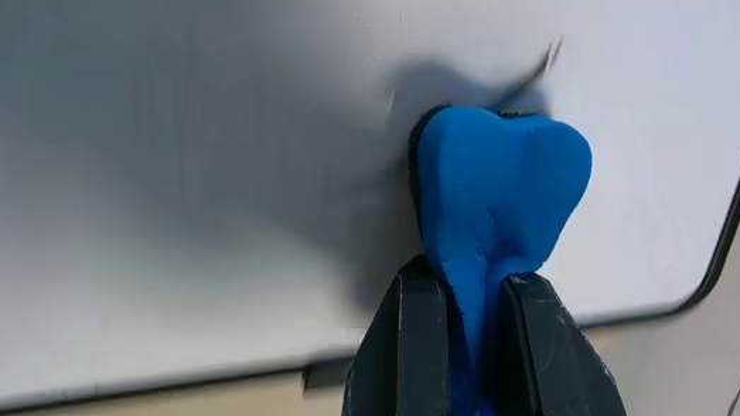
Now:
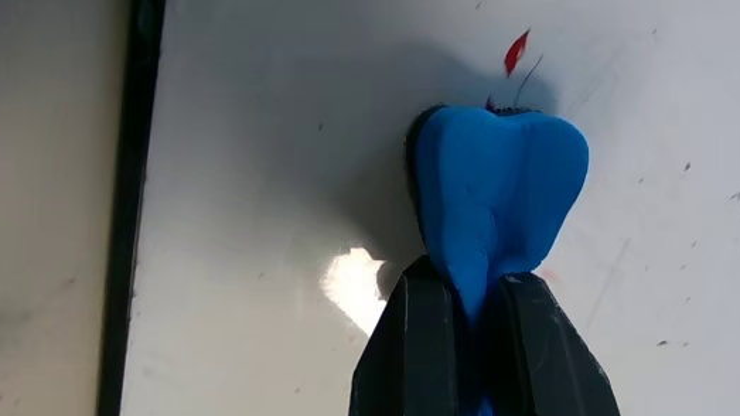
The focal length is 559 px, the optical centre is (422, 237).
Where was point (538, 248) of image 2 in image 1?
on the gripper
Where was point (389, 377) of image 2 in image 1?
on the gripper
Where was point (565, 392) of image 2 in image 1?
on the gripper
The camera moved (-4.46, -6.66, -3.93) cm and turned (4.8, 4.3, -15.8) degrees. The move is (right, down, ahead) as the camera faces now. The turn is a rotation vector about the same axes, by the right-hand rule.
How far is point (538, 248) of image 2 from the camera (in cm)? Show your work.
Match in image 1: it moves with the camera, so can't triangulate
Depth ≈ 11.3 cm
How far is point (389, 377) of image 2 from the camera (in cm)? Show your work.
Match in image 1: it moves with the camera, so can't triangulate
Depth ≈ 8.7 cm
